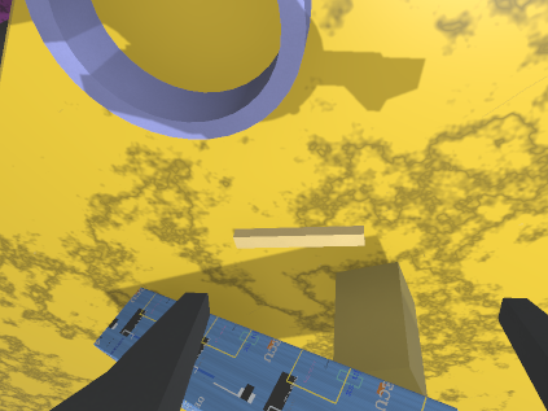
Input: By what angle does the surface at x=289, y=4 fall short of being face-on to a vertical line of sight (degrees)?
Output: 0
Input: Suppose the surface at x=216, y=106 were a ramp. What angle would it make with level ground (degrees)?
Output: 90
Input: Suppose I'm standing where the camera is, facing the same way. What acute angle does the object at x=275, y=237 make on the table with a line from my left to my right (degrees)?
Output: 10
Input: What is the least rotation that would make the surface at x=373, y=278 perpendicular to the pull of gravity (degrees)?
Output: 90
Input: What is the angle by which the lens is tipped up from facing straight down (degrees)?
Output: 45
